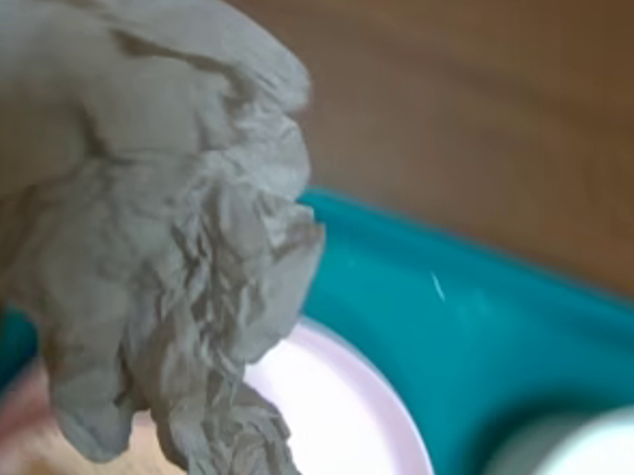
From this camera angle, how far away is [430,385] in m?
0.302

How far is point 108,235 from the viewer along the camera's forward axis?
0.324 feet

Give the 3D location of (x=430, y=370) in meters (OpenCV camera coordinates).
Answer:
(0.047, 0.057, 0.302)

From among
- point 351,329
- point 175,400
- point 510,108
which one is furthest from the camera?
point 510,108

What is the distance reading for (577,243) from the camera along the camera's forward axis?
327mm

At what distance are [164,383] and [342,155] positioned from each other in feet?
0.698

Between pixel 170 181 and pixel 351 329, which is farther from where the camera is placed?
pixel 351 329

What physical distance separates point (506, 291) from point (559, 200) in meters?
0.050

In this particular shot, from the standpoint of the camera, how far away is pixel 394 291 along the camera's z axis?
29.8cm

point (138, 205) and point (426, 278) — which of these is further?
point (426, 278)

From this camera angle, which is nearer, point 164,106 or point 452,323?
point 164,106

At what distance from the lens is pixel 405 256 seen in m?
0.296

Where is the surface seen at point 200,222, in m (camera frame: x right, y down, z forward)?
(-0.017, -0.002, 0.101)

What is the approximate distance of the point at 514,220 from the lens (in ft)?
1.045

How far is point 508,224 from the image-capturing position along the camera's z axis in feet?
1.041

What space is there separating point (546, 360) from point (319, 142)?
13.8cm

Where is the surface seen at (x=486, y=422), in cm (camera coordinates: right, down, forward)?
(7.2, 8.0, 30.9)

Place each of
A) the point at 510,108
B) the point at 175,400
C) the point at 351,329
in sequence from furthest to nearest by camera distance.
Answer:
the point at 510,108
the point at 351,329
the point at 175,400

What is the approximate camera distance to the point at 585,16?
332mm

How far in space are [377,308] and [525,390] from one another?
0.255ft

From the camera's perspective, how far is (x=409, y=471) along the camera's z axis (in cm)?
28.5

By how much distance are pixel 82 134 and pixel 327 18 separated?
8.21 inches
